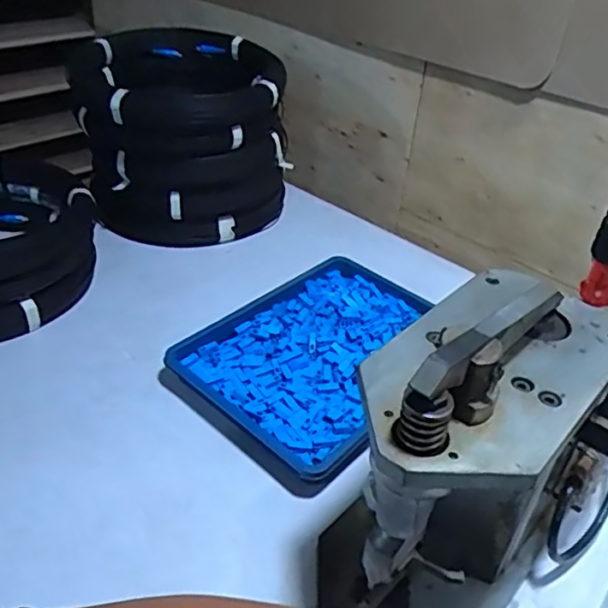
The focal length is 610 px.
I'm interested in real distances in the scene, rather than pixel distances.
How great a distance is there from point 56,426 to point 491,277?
1.511 feet

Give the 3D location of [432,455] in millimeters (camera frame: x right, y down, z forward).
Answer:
(77, 91, 368)

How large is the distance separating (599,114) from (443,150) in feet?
0.807

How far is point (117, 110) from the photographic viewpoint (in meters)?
0.758

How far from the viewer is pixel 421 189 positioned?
105.7 centimetres

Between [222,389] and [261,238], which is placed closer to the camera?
[222,389]

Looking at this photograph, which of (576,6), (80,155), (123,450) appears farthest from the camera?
(80,155)

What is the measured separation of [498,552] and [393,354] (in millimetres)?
201

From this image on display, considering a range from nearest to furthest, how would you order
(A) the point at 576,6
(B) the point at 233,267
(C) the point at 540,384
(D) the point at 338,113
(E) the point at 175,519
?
(C) the point at 540,384, (E) the point at 175,519, (A) the point at 576,6, (B) the point at 233,267, (D) the point at 338,113

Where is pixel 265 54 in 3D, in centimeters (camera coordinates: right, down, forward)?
(-5.5, -35.0, 86.1)

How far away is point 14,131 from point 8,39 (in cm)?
28.4

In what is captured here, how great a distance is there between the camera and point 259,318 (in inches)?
30.08

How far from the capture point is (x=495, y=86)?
2.888 ft

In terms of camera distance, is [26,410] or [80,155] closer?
[26,410]

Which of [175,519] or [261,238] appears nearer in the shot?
[175,519]

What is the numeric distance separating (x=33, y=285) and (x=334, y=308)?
1.186 ft

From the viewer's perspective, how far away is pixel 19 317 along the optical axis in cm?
72.6

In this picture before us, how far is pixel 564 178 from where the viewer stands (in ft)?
2.909

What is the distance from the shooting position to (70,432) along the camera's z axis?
639mm

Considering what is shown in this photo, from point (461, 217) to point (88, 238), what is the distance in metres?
0.602

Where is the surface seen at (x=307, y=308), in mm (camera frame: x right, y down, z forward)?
(5, 6, 789)

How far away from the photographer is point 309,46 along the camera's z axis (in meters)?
1.030

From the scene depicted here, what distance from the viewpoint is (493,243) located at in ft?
3.373
